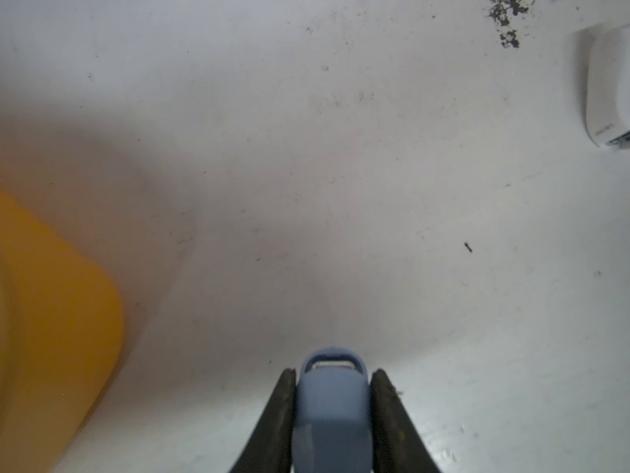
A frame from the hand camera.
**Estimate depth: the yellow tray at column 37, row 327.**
9.7 cm

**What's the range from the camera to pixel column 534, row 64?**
15.1 cm

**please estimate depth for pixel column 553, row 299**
13.2 cm

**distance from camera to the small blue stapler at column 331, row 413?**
7.5 cm

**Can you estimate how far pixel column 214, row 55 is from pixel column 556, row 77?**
21.1 cm

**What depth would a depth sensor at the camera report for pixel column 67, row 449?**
14.6 cm

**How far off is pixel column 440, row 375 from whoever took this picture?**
13.3 cm

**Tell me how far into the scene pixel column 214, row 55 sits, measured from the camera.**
17.0 cm

